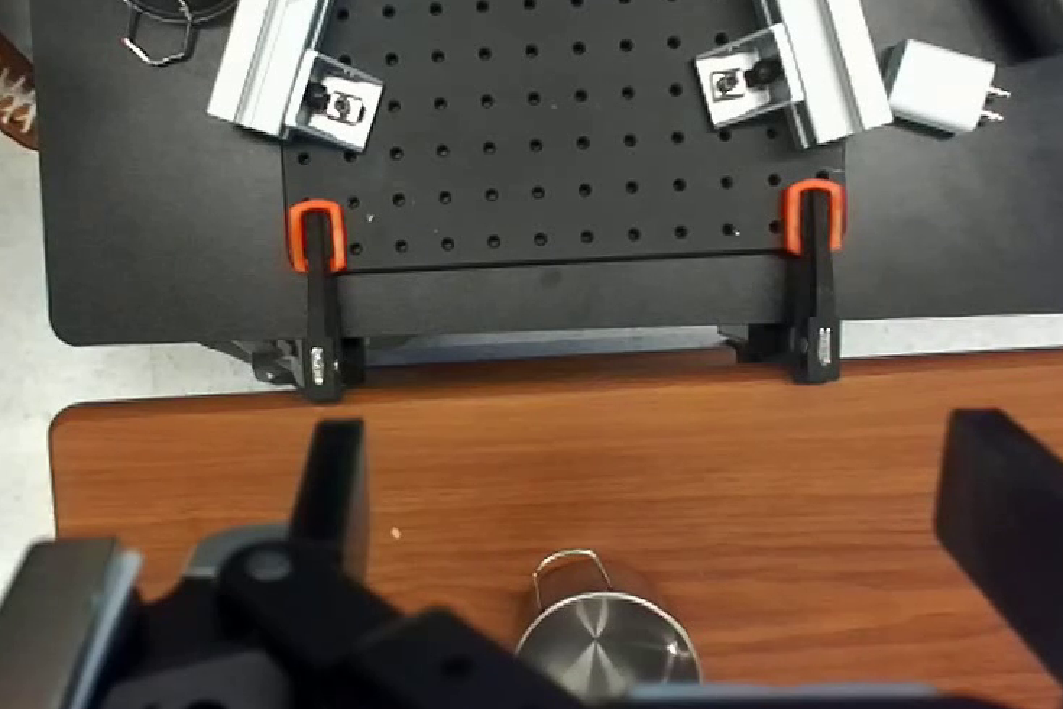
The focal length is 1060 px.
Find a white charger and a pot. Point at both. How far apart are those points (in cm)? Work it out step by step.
White charger: pixel (942, 87), depth: about 56.4 cm
Pot: pixel (605, 646), depth: about 57.2 cm
Offset in the image plane: about 34.8 cm
Depth offset = 57.2 - 56.4 = 0.8 cm
Total distance = sqrt(offset in the image plane^2 + depth offset^2) = sqrt(34.8^2 + 0.8^2) = 34.8 cm
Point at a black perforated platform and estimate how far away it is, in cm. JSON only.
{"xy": [547, 54], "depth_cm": 57.9}
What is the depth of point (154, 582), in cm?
61.1
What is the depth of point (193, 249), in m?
0.600
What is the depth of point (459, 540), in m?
0.597
